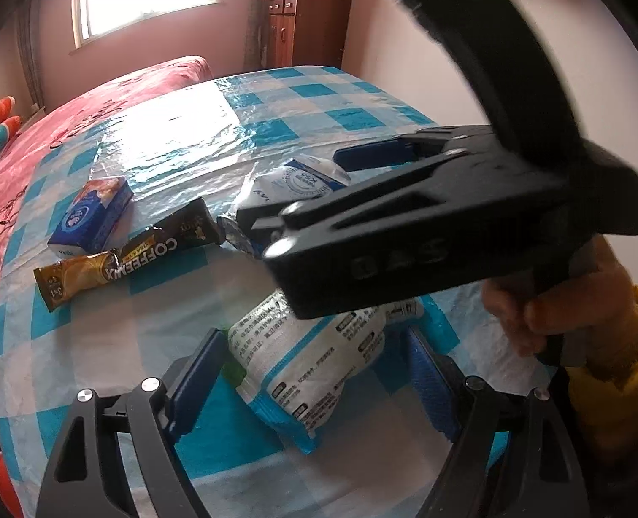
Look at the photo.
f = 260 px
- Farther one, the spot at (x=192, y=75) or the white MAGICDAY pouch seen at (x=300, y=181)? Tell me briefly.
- Looks like the spot at (x=192, y=75).
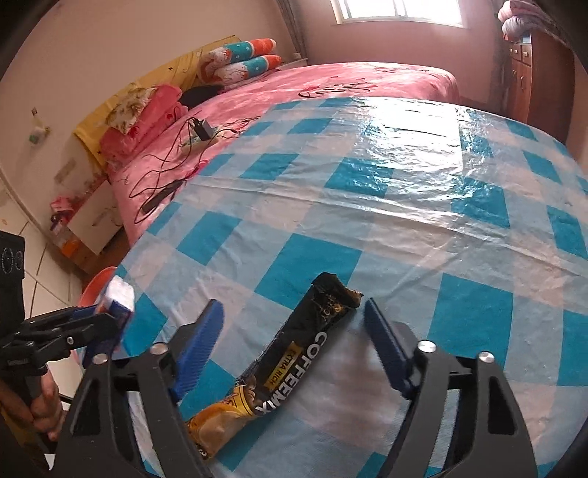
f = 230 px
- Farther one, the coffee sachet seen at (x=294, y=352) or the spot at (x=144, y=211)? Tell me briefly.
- Looks like the spot at (x=144, y=211).
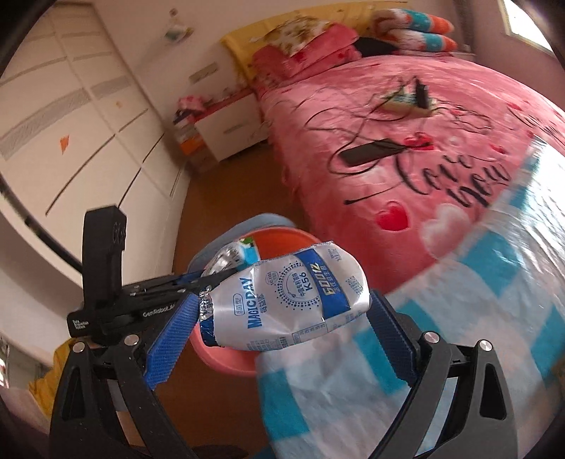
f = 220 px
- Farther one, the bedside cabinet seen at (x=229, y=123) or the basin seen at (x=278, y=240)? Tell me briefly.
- Looks like the bedside cabinet.
